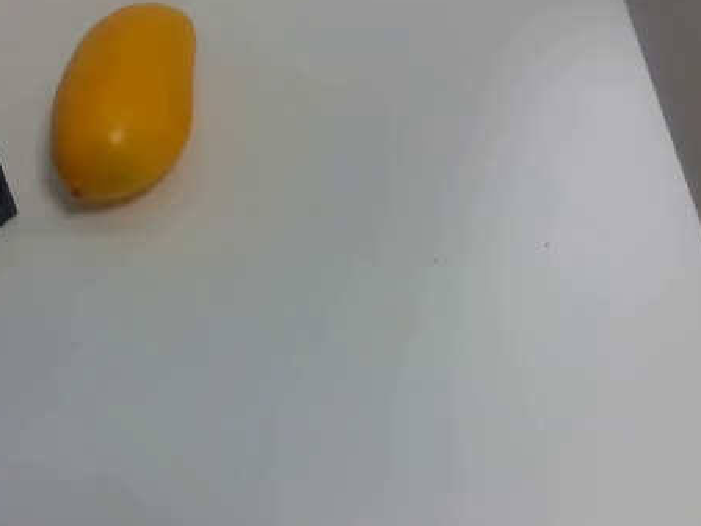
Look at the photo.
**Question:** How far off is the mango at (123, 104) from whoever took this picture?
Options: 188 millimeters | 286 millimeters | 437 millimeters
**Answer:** 437 millimeters

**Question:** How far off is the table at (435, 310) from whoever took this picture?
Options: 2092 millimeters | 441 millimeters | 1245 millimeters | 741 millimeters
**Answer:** 441 millimeters

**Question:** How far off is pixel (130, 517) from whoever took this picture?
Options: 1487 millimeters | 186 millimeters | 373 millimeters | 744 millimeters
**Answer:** 373 millimeters

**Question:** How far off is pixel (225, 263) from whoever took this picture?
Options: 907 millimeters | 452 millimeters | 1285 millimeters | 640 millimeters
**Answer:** 452 millimeters

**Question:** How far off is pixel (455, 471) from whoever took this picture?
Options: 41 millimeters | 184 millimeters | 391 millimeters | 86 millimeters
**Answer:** 391 millimeters

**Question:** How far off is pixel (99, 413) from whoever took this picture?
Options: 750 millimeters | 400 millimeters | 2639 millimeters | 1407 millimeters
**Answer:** 400 millimeters

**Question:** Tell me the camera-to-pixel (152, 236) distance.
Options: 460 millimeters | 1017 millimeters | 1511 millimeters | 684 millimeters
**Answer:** 460 millimeters

